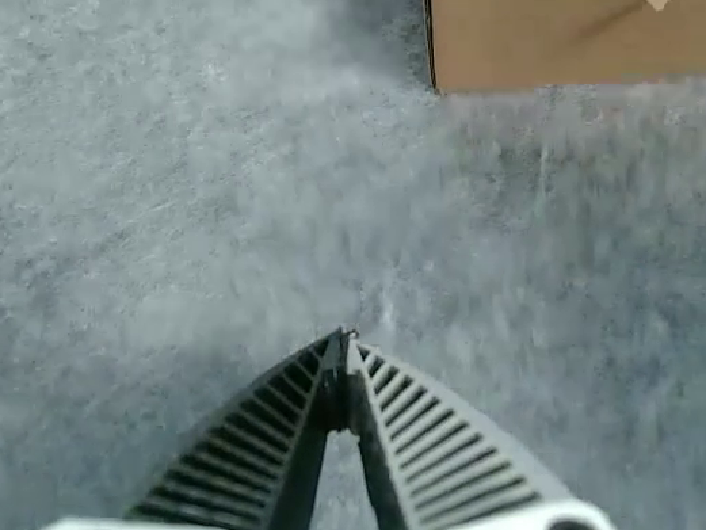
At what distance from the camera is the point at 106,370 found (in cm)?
18.7

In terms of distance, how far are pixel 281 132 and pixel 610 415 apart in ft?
0.45

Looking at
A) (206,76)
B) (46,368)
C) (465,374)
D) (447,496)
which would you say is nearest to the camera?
(447,496)

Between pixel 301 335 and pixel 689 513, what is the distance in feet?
0.36

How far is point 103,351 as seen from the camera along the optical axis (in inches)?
7.47

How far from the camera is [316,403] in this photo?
0.11 metres

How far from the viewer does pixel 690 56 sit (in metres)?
0.19

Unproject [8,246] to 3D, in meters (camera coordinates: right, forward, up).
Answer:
(-0.115, 0.211, 0.006)

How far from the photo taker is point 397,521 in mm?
85

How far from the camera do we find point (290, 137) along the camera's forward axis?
0.21m

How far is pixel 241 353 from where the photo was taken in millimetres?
182

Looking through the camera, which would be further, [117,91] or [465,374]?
[117,91]

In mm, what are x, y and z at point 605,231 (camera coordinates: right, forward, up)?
(76, 180, 10)

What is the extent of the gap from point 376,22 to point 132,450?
16.7 cm

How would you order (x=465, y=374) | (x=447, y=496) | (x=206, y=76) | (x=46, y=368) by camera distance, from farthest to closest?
(x=206, y=76) → (x=46, y=368) → (x=465, y=374) → (x=447, y=496)

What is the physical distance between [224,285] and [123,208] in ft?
0.16

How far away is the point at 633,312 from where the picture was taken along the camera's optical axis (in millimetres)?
170

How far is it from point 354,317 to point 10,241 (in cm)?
12.2

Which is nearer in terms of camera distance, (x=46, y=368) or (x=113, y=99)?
(x=46, y=368)

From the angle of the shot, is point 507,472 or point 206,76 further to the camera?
point 206,76

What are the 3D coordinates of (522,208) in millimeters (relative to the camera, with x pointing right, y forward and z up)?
(53, 188, 18)

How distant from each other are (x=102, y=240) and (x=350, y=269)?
0.276ft

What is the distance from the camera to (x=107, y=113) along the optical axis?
0.23 meters
